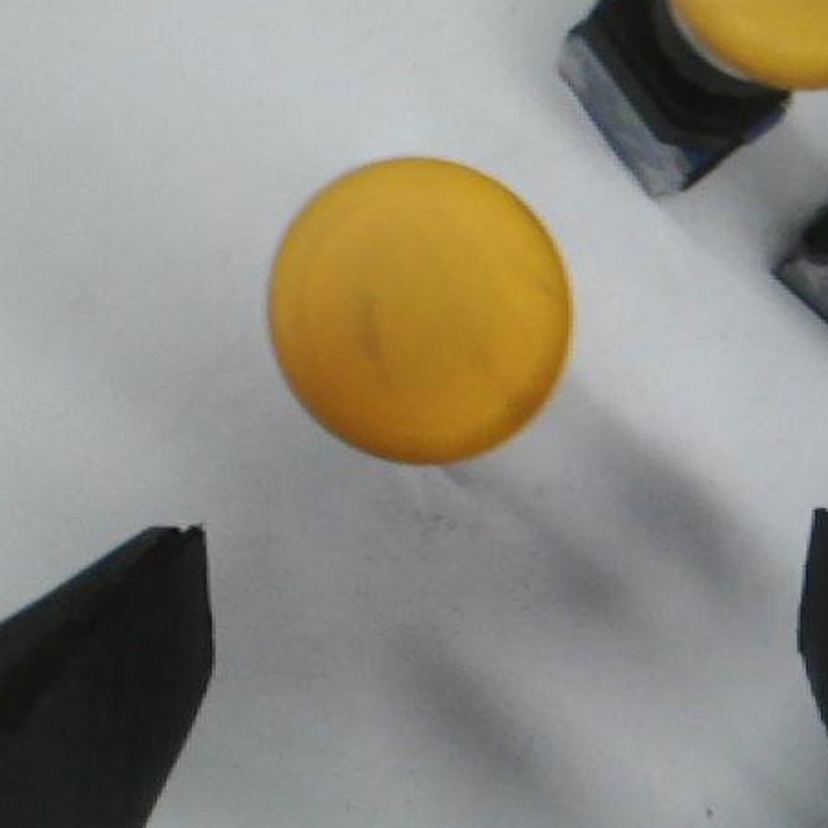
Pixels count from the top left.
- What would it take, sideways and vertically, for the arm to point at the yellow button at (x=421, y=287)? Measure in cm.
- left by 1.0 cm, up by 4.3 cm
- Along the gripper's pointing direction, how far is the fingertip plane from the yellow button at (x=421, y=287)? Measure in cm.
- around 1.1 cm
